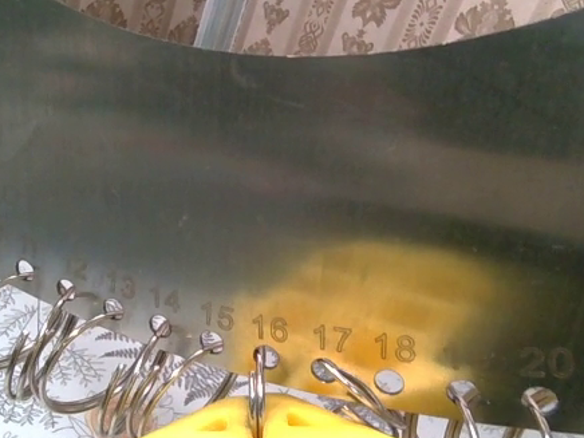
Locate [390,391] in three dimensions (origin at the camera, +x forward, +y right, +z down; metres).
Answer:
(0.082, 0.015, 0.027)

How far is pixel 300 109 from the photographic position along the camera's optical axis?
7.2 centimetres

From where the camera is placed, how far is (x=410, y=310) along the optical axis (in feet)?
0.25

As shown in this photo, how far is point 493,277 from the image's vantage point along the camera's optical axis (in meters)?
0.07

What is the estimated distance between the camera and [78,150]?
8.4cm

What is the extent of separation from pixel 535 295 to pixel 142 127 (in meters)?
0.06

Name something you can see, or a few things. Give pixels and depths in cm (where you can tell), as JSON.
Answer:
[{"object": "plate", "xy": [352, 169], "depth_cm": 7.3}, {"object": "ring", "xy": [256, 381]}]

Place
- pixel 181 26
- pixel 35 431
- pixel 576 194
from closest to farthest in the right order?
pixel 576 194, pixel 35 431, pixel 181 26

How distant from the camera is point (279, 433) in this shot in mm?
75

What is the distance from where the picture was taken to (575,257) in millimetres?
67

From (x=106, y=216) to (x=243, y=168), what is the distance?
2.7 cm

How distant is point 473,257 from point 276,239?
0.091ft

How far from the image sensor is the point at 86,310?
0.321ft

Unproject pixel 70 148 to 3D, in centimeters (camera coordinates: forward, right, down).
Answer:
(8.4, -3.7, -1.2)

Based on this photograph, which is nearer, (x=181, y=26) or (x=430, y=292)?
(x=430, y=292)

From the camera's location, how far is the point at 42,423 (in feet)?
0.94

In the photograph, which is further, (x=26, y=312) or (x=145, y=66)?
(x=26, y=312)
